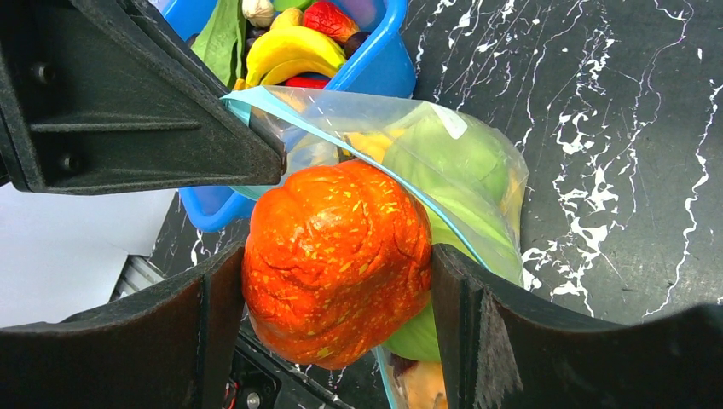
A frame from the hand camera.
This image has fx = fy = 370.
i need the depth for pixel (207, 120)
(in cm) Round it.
13 cm
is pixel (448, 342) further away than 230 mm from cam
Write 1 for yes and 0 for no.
0
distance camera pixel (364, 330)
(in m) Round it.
0.13 m
